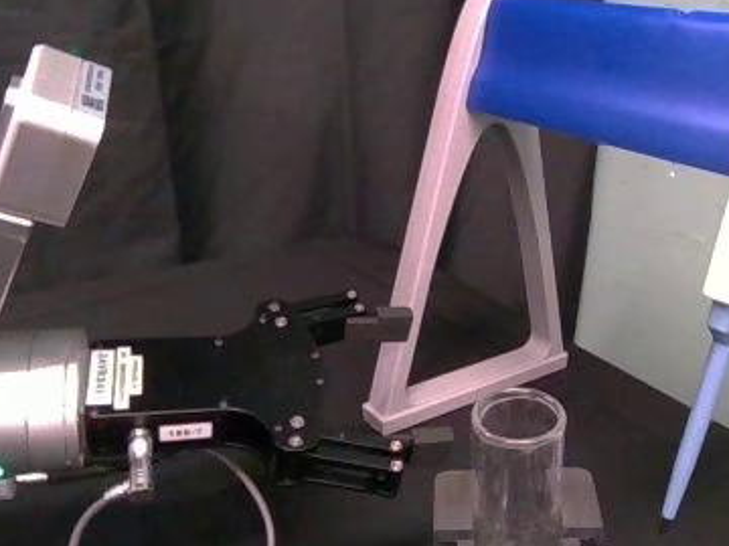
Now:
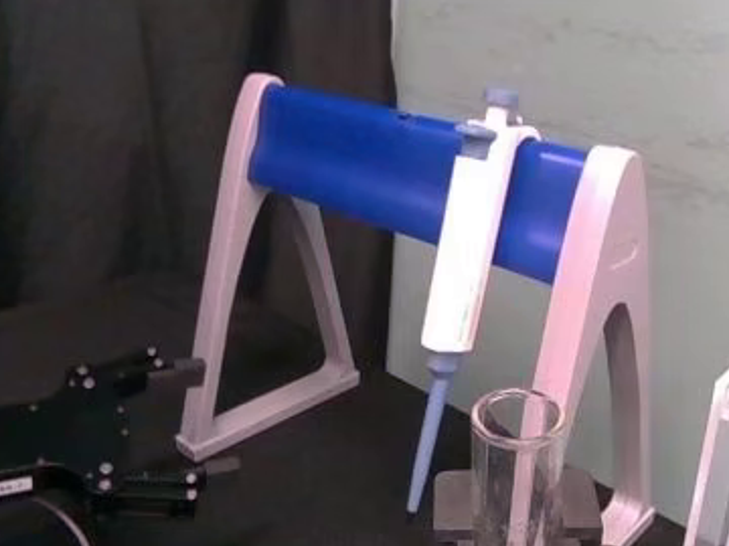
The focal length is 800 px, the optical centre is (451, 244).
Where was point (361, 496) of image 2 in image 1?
hidden
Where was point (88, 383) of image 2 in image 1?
[280, 321]
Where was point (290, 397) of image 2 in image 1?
[490, 374]
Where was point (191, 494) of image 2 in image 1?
[395, 464]
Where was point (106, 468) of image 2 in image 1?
[297, 421]
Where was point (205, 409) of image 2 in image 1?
[399, 375]
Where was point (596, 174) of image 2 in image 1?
out of view
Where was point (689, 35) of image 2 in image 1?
out of view
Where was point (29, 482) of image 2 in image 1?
[209, 428]
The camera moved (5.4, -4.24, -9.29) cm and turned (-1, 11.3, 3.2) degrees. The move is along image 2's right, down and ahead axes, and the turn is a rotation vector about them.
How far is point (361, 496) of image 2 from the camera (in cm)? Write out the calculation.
Same point in image 1: hidden, so can't triangulate
Estimated depth ≈ 57.5 cm
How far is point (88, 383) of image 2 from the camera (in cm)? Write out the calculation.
Same point in image 1: (280, 321)
Lens distortion: small
With the camera's turn undone = (280, 321) rotated by (1, -11.3, -3.2) degrees = (111, 326)
Parallax in y = 326 − 383 = -57 px
Pixels from centre = 326 − 244 = 82 px
Depth = (focal length × move down − pixels from centre × move ahead) ÷ parallax = (800 × (-4.24) − 82 × (-9.29)) ÷ (-57) = (-3392 − (-761.78)) ÷ (-57) = -2630.22 ÷ (-57) = 46.1 cm
